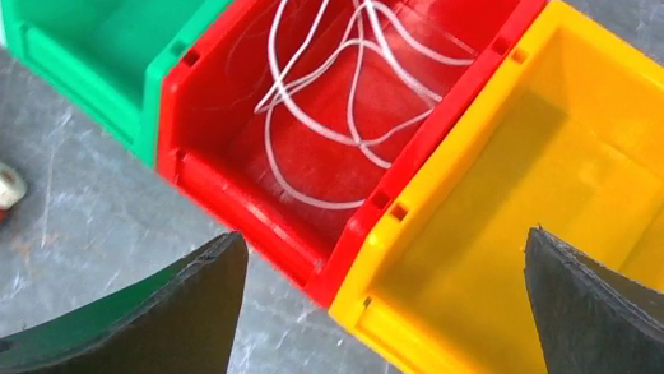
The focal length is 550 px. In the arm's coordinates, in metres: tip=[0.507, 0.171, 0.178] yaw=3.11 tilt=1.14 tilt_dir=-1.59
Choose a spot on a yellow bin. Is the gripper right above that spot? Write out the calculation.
Yellow bin: at (591, 151)
Where the gripper would land: (394, 281)
Gap right in the image ≈ 0.113 m
Gap up in the image ≈ 0.073 m
Image right, in the arm's axes = (cos(yaw), sin(yaw)) = (cos(3.11), sin(3.11)) = (-1.000, 0.032)
Image up, in the arm's axes = (-sin(yaw), cos(yaw)) = (-0.032, -1.000)
Move = gap right × image right + gap up × image up = 0.113 × (-1.000, 0.032) + 0.073 × (-0.032, -1.000) = (-0.115, -0.069) m
Target = tip + move = (0.507, 0.171) + (-0.115, -0.069) = (0.392, 0.102) m
Distance to move = √((-0.115)² + (-0.069)²) = 0.134 m
Lined up (within 0.02 m)? 0.134 ≥ 0.02, so no
